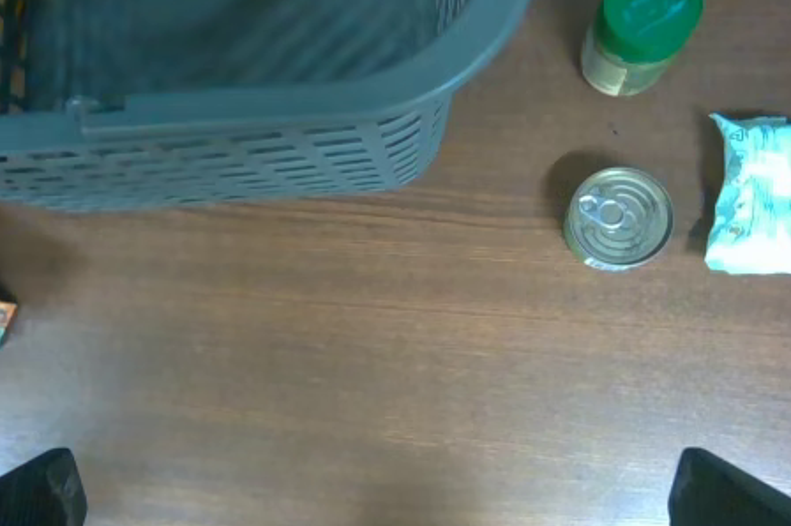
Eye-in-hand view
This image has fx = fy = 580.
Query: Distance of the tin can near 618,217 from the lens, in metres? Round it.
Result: Its depth is about 0.43 m.
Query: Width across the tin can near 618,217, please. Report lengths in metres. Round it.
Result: That'd be about 0.08 m.
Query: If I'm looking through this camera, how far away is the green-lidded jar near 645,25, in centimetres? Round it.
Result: Looks like 39 cm.
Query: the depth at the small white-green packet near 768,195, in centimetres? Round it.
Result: 42 cm or so.
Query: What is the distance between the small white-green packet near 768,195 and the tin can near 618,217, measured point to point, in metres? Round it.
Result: Straight line: 0.11 m.
